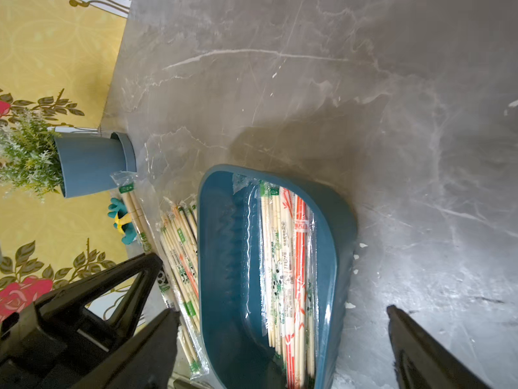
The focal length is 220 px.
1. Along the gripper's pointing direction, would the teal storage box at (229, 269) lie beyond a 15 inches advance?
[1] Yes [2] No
[2] No
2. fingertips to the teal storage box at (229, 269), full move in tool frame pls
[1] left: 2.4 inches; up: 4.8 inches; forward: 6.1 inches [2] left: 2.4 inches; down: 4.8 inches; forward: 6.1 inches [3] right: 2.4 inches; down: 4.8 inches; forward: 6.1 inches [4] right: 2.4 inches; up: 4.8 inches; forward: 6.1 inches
[2] left: 2.4 inches; down: 4.8 inches; forward: 6.1 inches
